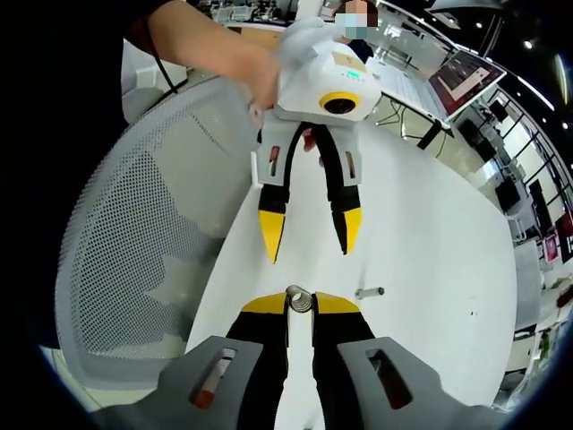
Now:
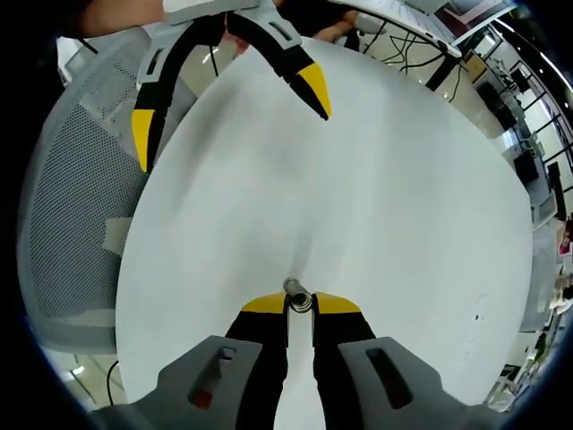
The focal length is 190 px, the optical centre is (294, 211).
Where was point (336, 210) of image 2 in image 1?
[377, 247]
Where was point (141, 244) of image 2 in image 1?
[231, 277]
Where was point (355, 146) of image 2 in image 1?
[382, 203]
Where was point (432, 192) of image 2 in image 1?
[429, 229]
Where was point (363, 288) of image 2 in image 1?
[398, 294]
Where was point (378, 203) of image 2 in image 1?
[399, 241]
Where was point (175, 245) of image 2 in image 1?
[271, 277]
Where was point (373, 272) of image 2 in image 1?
[402, 284]
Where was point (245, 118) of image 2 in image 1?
[310, 181]
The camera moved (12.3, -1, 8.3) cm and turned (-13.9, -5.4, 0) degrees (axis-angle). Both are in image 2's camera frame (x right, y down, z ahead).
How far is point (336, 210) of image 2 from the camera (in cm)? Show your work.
Match in image 1: (377, 247)
Lens distortion: too large to triangulate
Depth by eye ≈ 20.4 cm
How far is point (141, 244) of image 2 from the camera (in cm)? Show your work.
Match in image 1: (231, 277)
Lens distortion: too large to triangulate
Depth by eye ≈ 17.0 cm
